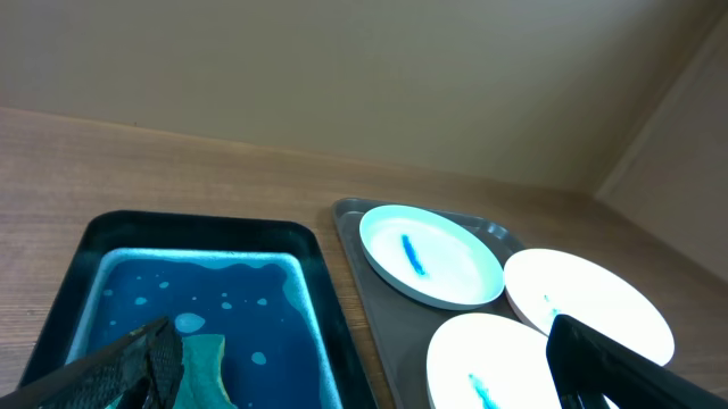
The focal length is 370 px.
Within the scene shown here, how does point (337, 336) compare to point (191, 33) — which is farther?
point (191, 33)

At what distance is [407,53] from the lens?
0.605 metres

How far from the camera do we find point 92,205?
1.180ft

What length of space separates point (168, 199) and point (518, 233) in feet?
1.716

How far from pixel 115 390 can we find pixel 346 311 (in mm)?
273

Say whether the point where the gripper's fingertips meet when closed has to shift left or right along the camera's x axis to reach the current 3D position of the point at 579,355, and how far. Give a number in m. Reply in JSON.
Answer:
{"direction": "right", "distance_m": 0.048}

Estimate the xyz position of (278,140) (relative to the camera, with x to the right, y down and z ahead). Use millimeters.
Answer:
(-145, -108, 615)

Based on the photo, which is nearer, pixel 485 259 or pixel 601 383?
pixel 601 383

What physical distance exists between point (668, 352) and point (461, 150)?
47.3cm

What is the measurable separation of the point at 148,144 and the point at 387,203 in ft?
1.103

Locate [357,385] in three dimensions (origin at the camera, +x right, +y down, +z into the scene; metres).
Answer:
(-0.005, 0.123, 0.251)

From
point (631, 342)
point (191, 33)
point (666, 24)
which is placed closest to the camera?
point (631, 342)

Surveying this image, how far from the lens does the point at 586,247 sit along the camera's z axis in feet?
2.160

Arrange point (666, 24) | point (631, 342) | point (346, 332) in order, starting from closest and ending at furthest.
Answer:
point (346, 332) → point (631, 342) → point (666, 24)

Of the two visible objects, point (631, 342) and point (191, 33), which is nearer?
point (631, 342)

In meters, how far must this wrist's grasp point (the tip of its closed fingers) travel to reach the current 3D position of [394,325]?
0.262

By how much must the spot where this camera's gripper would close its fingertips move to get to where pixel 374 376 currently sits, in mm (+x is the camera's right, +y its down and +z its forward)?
(8, 100, 191)

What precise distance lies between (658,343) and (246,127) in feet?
1.998

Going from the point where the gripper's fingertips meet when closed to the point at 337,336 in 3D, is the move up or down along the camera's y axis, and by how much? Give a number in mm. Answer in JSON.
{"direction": "down", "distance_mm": 69}

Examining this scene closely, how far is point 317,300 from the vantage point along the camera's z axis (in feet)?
1.062

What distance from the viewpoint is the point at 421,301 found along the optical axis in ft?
1.252

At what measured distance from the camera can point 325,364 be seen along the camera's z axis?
281mm

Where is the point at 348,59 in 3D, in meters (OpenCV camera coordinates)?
(-0.026, -0.229, 0.580)

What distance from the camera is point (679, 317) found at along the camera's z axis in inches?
21.17

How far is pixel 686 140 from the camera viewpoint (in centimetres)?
79.3

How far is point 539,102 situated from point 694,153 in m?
0.362

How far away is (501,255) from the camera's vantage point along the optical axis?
1.736 ft
